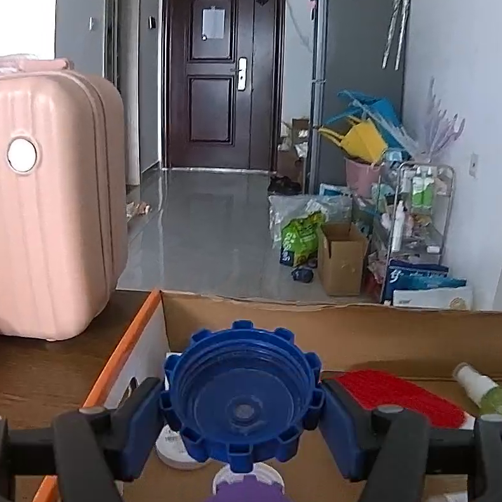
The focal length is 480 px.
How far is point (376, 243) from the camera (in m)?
2.146
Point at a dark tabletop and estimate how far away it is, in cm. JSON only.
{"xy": [42, 376], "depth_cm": 36.5}
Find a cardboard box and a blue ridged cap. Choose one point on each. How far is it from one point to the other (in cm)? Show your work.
Cardboard box: at (379, 335), depth ~ 36.3 cm
Blue ridged cap: at (244, 396), depth ~ 14.3 cm
Offset in the image plane ~ 10.9 cm
Depth offset = 36.3 - 14.3 = 22.0 cm
Distance = sqrt(offset in the image plane**2 + depth offset**2) = sqrt(10.9**2 + 22.0**2) = 24.6 cm
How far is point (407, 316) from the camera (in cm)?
35.6
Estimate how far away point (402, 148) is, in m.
2.111
